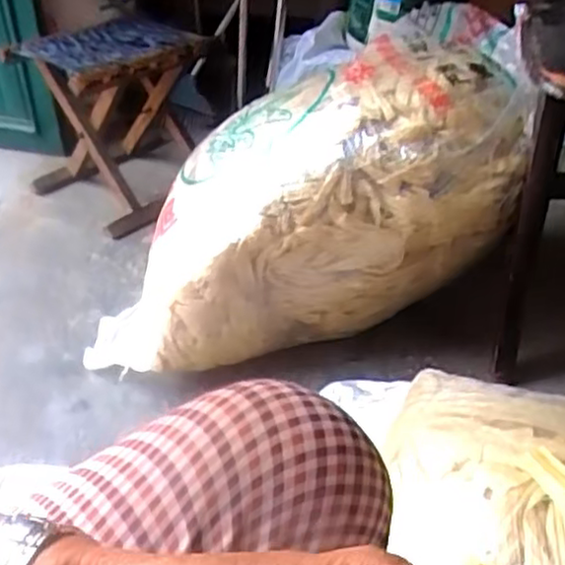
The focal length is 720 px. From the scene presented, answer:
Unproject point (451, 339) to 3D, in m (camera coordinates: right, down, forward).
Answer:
(0.226, 0.077, 0.961)

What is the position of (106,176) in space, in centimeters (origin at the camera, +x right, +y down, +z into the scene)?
(-33.4, -20.1, 136.1)

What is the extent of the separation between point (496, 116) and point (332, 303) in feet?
0.98

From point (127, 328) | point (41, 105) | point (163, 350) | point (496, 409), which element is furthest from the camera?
point (41, 105)

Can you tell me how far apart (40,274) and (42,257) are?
0.198ft

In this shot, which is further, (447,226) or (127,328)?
(127,328)

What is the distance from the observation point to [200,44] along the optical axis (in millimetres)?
1321

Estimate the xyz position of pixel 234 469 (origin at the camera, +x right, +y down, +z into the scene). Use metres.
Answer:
(-0.021, 0.081, 0.310)

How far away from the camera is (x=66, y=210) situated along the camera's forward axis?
1.41 meters

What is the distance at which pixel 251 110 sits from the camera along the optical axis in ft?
3.23

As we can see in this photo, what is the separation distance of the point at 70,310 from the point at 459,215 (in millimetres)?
610

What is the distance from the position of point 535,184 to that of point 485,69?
174 mm

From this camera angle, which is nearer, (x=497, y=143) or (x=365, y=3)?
(x=497, y=143)

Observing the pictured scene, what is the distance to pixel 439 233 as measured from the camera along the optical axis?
2.797 ft

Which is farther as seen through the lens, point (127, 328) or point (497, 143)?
point (127, 328)

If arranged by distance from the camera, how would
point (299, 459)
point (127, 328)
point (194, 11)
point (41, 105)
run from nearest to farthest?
point (299, 459), point (127, 328), point (41, 105), point (194, 11)

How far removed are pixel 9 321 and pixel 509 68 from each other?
805mm

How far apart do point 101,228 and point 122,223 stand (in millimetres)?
41

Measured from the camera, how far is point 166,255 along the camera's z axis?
1.02 meters

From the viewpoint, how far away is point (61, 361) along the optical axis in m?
1.00

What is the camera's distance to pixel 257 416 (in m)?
0.33

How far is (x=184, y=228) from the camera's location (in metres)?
1.01

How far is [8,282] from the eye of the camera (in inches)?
46.66
